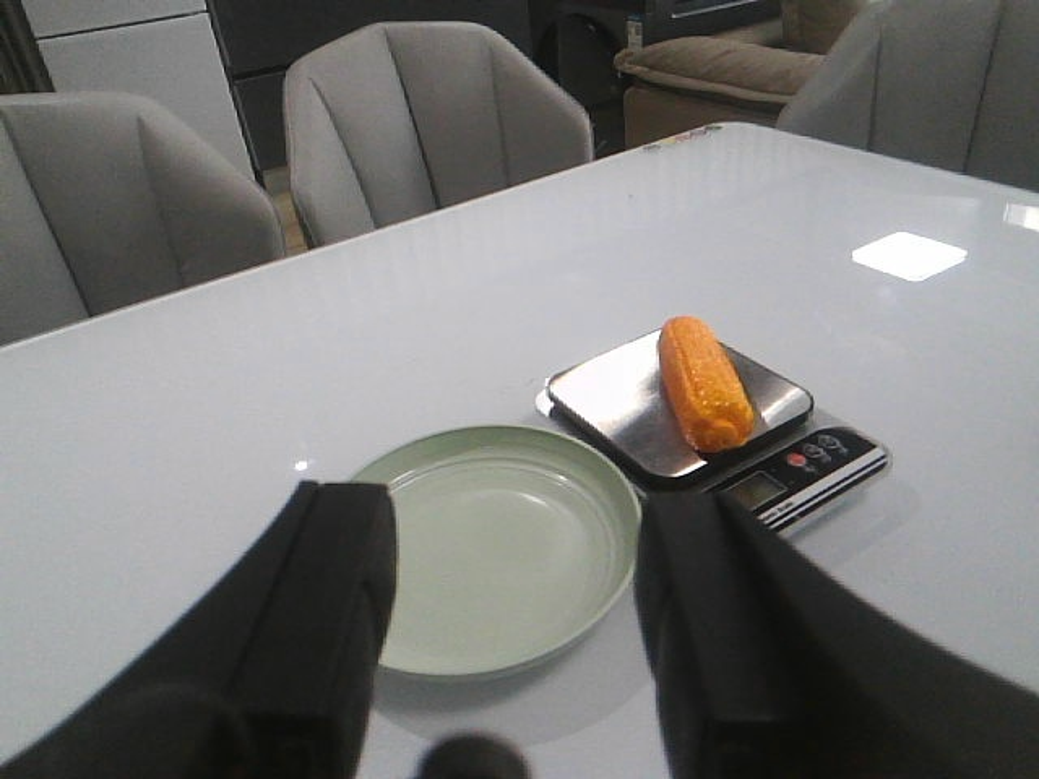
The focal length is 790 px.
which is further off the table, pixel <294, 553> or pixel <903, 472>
pixel <294, 553>
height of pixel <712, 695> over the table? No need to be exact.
approx. 286 millimeters
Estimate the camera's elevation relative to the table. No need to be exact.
approx. 358 millimeters
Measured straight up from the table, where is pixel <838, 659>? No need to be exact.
approx. 293 millimeters
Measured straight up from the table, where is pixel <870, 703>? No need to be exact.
approx. 295 millimeters
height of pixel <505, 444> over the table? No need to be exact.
approx. 21 millimeters
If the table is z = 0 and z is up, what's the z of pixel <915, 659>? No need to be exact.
approx. 293 millimeters
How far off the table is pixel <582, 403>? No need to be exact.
approx. 39 millimeters
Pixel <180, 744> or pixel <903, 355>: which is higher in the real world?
pixel <180, 744>
